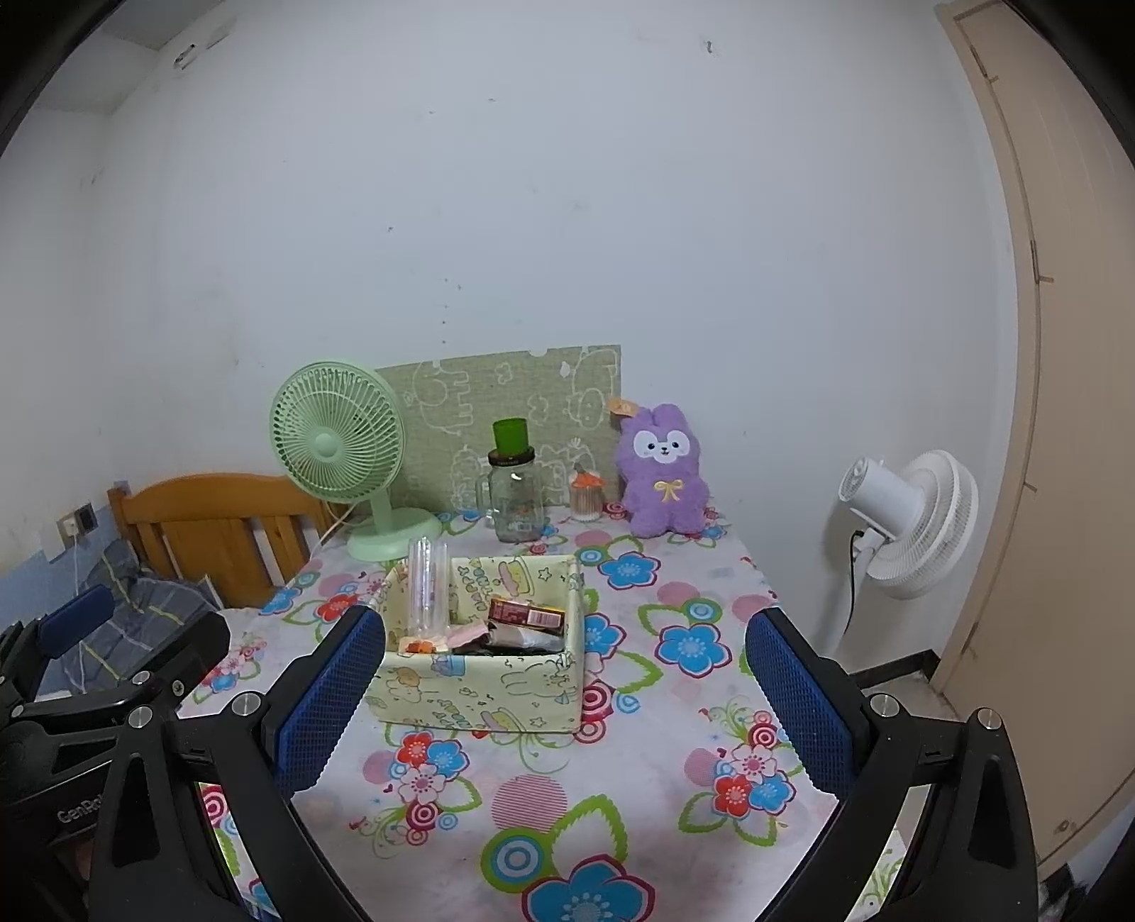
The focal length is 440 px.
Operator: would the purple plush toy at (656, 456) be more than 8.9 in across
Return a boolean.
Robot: False
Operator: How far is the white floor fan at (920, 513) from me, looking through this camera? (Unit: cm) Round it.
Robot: 58 cm.
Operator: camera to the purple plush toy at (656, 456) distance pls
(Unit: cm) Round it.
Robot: 67 cm.
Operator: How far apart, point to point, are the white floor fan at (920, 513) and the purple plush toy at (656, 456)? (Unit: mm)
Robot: 504 mm.
